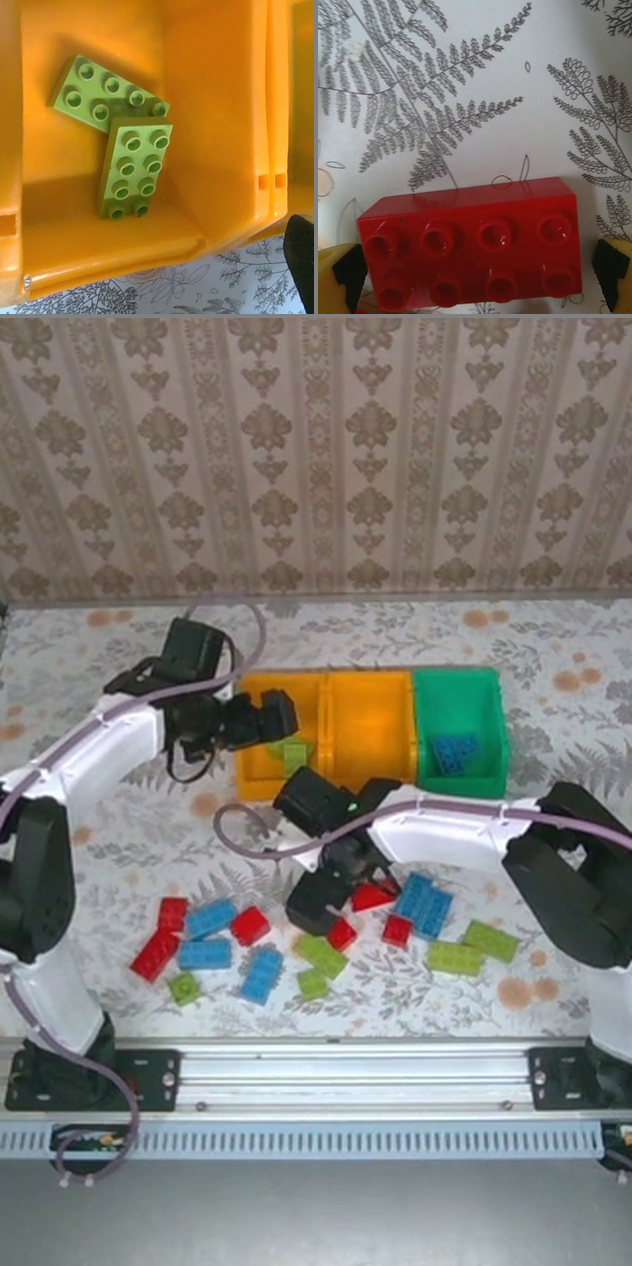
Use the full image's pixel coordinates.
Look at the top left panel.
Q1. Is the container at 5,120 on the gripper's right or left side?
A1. left

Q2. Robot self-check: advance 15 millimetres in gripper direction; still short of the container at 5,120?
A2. yes

